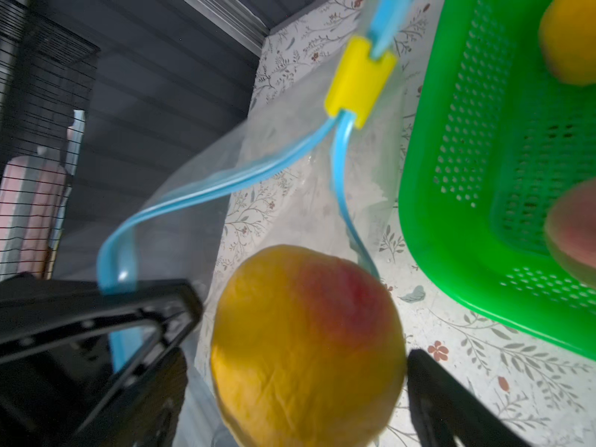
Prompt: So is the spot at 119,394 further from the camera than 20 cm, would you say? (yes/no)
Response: No

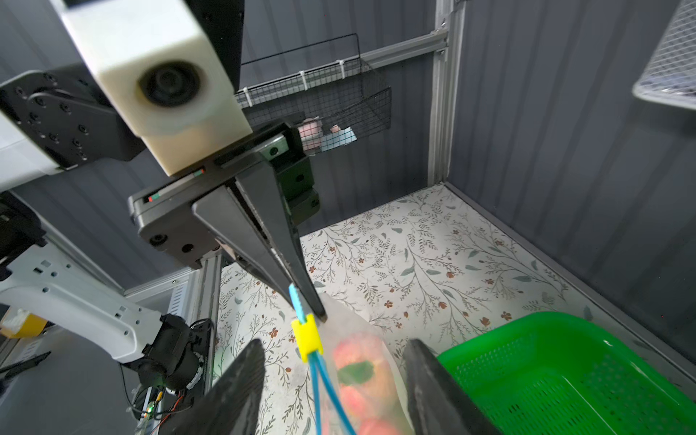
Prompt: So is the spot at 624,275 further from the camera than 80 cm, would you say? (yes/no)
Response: No

